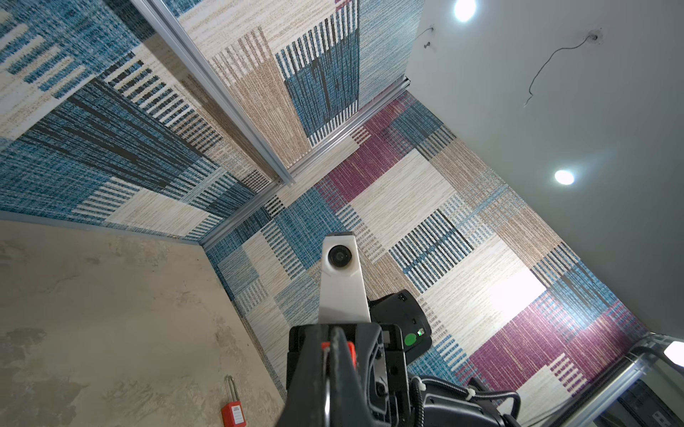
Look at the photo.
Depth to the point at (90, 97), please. 36.6 cm.
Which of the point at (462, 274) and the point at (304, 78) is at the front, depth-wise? The point at (304, 78).
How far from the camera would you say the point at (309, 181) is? 89.3 cm.
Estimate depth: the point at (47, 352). 31.6 cm.
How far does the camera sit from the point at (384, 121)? 90.5 cm.
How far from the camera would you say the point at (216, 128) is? 55.7 cm.
